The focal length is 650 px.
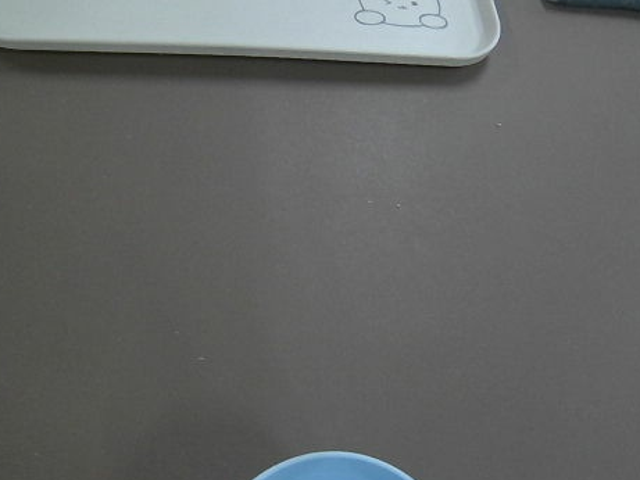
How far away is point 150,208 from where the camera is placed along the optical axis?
1.037ft

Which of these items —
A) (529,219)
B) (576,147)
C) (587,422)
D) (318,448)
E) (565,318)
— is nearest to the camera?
(318,448)

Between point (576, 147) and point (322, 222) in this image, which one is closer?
point (322, 222)

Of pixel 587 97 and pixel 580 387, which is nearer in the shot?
pixel 580 387

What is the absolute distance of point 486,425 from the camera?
11.37 inches

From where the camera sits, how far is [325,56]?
0.374 metres

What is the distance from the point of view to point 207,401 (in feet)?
0.906

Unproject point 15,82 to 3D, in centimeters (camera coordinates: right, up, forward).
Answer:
(-15.3, 7.9, 33.9)

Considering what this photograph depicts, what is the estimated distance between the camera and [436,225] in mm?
337

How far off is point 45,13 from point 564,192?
30.1 cm

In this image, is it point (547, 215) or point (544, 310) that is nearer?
point (544, 310)

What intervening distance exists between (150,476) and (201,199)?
13.2 cm

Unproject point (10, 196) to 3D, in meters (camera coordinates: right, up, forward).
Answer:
(-0.143, 0.020, 0.308)

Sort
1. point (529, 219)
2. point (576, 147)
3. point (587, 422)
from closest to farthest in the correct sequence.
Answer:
point (587, 422), point (529, 219), point (576, 147)

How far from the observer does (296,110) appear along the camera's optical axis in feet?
1.176

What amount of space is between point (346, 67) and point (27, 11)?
0.174m

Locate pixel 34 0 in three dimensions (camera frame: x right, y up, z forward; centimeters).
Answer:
(-15.4, 12.9, 36.5)

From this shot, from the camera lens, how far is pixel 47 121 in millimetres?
331

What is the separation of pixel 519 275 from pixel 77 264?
8.48 inches

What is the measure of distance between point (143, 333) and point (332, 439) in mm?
94

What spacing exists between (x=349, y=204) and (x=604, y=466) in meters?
0.176

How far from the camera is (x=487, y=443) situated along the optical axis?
285mm

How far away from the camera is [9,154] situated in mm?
319
